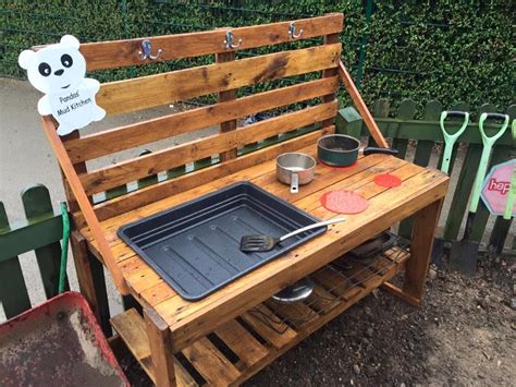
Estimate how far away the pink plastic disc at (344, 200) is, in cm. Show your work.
Edges: (320, 200), (368, 204)
Physical size ≈ 23.6 cm
Size in pixels = √((368 − 320)² + (204 − 200)²) = 48 px
Focal length ≈ 470 px
Depth = focal length × physical size / size in pixels = 470 × 23.6 / 48 = 231.1 cm
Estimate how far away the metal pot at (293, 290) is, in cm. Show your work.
Edges: (275, 300), (312, 282)
Physical size ≈ 22.2 cm
Size in pixels = √((312 − 275)² + (300 − 282)²) = 41 px
Depth = focal length × physical size / size in pixels = 470 × 22.2 / 41 = 254.5 cm
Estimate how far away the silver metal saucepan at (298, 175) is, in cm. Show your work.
Edges: (295, 151), (295, 193)
Physical size ≈ 21.9 cm
Size in pixels = 193 − 151 = 42 px
Depth = focal length × physical size / size in pixels = 470 × 21.9 / 42 = 245.1 cm
